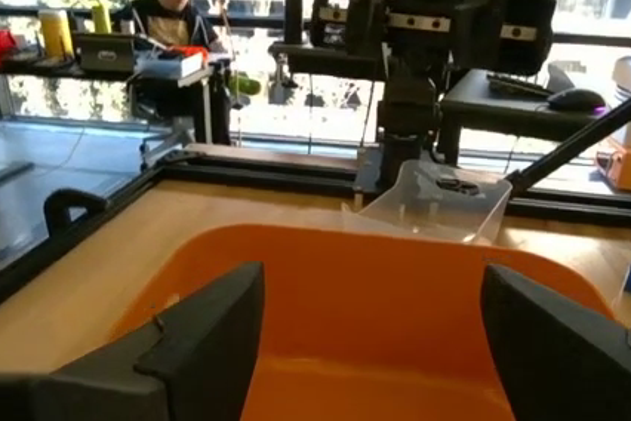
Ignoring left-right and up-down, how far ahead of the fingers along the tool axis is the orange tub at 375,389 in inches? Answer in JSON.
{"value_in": 8.1}

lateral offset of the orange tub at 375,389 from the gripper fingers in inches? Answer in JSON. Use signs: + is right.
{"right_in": 1.1}

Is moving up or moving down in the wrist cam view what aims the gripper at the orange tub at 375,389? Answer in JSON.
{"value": "down"}

